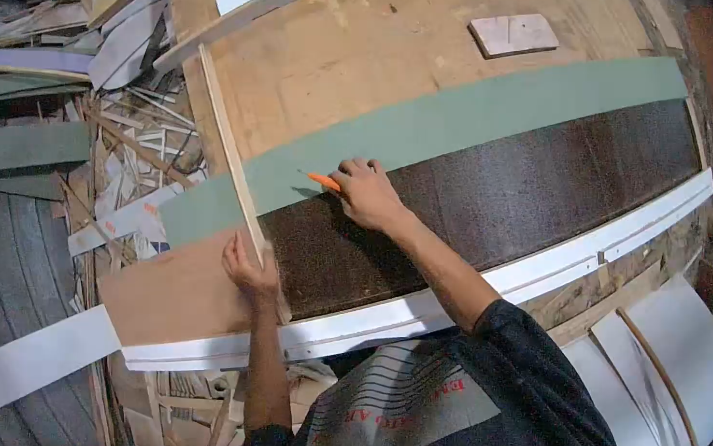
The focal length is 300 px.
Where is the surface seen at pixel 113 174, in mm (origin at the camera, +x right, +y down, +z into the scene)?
(-1497, -329, 1378)

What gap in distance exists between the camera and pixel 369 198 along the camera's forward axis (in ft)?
1.400

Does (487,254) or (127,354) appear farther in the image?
(127,354)

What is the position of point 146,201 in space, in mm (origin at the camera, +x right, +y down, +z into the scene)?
(-1178, -133, 1378)

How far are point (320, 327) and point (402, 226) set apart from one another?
255mm

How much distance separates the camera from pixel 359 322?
1.703ft

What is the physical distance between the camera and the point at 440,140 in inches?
20.87

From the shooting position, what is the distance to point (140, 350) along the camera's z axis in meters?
0.571

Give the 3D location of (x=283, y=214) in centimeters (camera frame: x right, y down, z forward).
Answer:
(-13.9, -1.6, 55.3)

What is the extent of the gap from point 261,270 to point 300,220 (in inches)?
4.81

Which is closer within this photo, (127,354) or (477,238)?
(477,238)

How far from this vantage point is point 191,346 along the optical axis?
1.871 ft

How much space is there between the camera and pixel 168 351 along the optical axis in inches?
22.37

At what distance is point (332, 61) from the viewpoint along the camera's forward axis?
1.730 feet

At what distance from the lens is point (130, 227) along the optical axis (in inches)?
55.00

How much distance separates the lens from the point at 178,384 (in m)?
1.433

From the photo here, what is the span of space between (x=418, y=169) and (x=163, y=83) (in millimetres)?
1601

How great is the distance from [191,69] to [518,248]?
800 mm

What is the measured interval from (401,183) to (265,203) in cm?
26.0

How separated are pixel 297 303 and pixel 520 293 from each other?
431 mm
